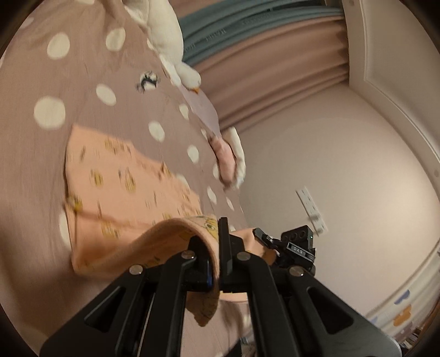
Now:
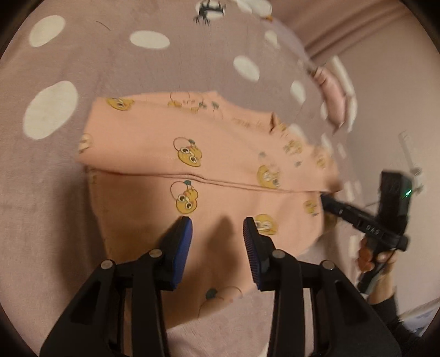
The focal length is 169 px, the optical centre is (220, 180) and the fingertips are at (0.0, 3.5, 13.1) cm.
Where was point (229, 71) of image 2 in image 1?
[143, 131]
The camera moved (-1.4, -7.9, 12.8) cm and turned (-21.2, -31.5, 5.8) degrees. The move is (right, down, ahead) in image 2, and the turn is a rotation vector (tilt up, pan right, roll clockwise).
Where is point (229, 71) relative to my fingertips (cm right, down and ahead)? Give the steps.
In image 1: (143, 131)
Lens distortion: too large to triangulate
Depth by eye ≈ 24.7 cm
Right of the camera ≈ 1.5 cm
Down from the camera ≈ -18.7 cm
From the fingertips = (right, down, depth) - fingertips = (1.5, -18.7, 24.7) - (0.0, 3.5, 13.1) = (1.5, -22.2, 11.6) cm
Between the fingers? no
